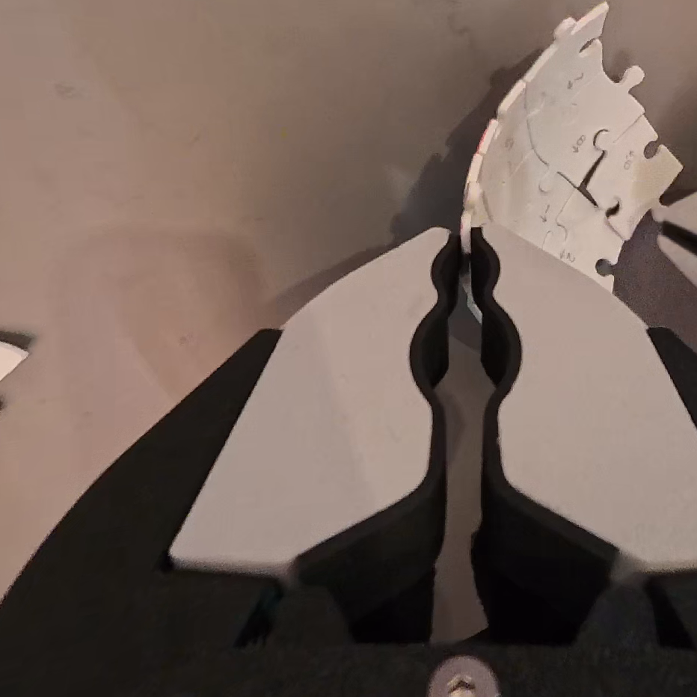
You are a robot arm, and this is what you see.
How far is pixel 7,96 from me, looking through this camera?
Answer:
5.8 inches
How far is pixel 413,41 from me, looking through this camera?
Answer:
5.8 inches
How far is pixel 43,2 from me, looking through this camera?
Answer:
5.4 inches
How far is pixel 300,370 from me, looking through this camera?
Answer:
3.6 inches
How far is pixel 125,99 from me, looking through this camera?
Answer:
5.8 inches
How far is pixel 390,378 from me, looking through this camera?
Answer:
3.4 inches
